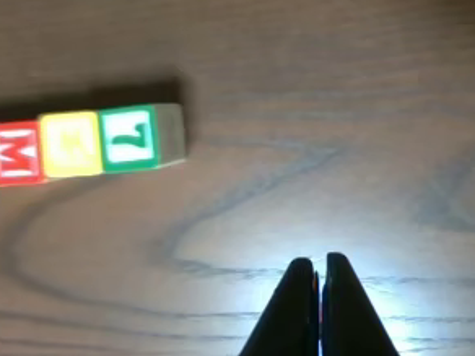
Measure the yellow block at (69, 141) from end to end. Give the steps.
Physical span ≈ 3.0 cm
Opposite edges: (67, 112), (73, 175)
Span in pixels = √((73 − 67)² + (175 − 112)²) = 63 px
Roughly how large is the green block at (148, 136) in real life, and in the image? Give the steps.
Physical span ≈ 3.8 cm
Opposite edges: (102, 141), (183, 134)
Span in pixels = √((183 − 102)² + (141 − 134)²) = 81 px
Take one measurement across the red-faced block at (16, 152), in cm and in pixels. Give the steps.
Physical span ≈ 3.0 cm
Opposite edges: (13, 122), (20, 183)
Span in pixels = √((20 − 13)² + (183 − 122)²) = 61 px
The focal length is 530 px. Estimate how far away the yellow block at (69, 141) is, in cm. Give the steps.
Distance = focal length × physical span ÷ span in pixels = 530 × 3.0 ÷ 63 = 25.2 cm
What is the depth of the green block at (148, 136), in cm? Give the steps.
Distance = focal length × physical span ÷ span in pixels = 530 × 3.8 ÷ 81 = 24.9 cm
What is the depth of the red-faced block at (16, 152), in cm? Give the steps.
Distance = focal length × physical span ÷ span in pixels = 530 × 3.0 ÷ 61 = 26.1 cm
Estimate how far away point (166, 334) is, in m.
0.274
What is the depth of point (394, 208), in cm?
25.2
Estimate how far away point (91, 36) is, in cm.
28.1
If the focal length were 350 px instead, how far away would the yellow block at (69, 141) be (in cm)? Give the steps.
Distance = focal length × physical span ÷ span in pixels = 350 × 3.0 ÷ 63 = 16.7 cm
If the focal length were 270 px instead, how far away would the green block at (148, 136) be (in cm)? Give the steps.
Distance = focal length × physical span ÷ span in pixels = 270 × 3.8 ÷ 81 = 12.7 cm
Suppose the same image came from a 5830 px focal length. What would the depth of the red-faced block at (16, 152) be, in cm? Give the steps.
Distance = focal length × physical span ÷ span in pixels = 5830 × 3.0 ÷ 61 = 286.7 cm
